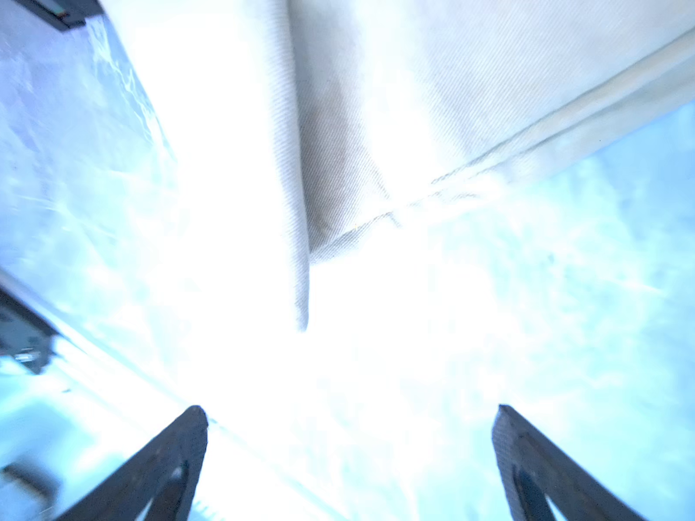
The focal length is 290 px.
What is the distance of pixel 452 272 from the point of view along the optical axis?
170mm

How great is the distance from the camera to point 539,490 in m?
0.08

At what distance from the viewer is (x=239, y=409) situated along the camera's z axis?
261 millimetres

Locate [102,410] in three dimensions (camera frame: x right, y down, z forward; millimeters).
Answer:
(-258, 147, 312)

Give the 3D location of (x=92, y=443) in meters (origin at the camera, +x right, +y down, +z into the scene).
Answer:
(-0.279, 0.186, 0.326)

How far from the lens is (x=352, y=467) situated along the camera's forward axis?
0.834ft

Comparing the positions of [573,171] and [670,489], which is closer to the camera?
[573,171]

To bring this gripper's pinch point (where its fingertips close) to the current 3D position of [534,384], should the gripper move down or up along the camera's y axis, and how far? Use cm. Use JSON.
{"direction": "down", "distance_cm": 2.4}

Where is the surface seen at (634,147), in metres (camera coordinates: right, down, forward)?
(0.130, -0.048, 0.130)

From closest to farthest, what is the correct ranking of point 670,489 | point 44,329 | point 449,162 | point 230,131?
point 230,131 < point 449,162 < point 670,489 < point 44,329

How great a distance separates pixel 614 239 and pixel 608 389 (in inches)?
3.54

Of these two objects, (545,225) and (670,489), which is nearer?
(545,225)

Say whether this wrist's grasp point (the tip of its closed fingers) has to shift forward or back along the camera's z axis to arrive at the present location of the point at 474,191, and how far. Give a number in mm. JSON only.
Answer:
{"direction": "forward", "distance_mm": 55}

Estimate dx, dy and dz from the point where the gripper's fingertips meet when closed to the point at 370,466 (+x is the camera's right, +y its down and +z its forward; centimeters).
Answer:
(1.8, 11.2, 15.2)

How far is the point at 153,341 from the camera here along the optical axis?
0.25m

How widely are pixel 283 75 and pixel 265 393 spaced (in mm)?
219

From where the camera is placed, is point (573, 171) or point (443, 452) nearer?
point (573, 171)

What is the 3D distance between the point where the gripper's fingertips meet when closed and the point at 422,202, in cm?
10.9

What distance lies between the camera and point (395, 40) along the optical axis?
135 mm

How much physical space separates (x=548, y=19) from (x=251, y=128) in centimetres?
13.3

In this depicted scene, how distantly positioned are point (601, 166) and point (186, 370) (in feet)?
1.04

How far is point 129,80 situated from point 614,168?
266 millimetres

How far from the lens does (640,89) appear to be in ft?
0.40

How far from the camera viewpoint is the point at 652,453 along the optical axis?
0.603 feet

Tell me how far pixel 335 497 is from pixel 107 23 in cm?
37.1

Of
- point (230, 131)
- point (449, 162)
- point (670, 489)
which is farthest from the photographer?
point (670, 489)

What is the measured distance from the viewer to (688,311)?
0.491 ft
